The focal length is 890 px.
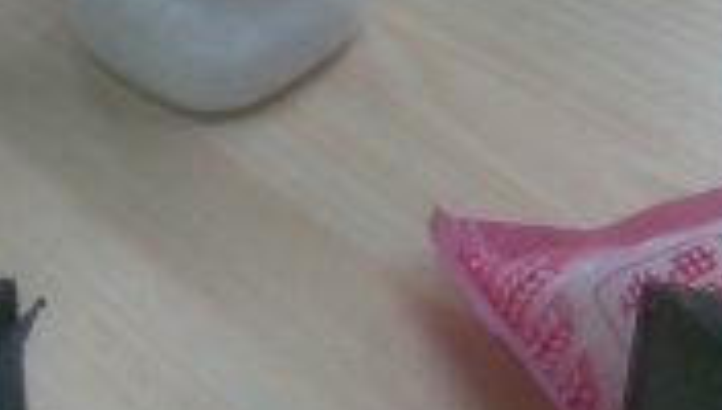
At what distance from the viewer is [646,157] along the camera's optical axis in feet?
0.781

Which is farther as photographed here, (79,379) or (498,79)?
(498,79)

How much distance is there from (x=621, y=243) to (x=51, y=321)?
4.68 inches

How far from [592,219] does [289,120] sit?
0.263 feet

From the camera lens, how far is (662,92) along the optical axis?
0.256 meters

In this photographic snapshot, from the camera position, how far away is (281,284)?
7.94 inches

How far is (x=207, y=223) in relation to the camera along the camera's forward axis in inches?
8.37

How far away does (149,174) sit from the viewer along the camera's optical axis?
0.730 feet

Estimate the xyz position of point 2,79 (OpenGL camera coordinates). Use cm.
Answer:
(-10.1, 3.6, -24.3)

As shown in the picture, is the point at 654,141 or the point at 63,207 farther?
the point at 654,141

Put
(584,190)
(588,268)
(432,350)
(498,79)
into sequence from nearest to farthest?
(588,268)
(432,350)
(584,190)
(498,79)

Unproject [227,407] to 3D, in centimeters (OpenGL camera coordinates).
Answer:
(-2.8, -4.2, -17.9)

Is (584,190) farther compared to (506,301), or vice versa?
(584,190)

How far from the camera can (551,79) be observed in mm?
257

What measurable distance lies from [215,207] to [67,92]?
2.40 inches

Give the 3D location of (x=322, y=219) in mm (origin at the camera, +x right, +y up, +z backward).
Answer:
(-10, -4, -216)

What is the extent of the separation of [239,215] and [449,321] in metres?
0.056

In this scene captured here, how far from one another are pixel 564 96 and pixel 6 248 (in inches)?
5.96

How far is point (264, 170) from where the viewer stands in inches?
8.89

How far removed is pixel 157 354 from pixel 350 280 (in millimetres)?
47

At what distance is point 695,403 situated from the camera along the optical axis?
3.65 inches

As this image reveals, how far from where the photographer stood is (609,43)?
0.883ft

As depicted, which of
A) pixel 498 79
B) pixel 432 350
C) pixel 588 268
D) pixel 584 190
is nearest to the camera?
pixel 588 268
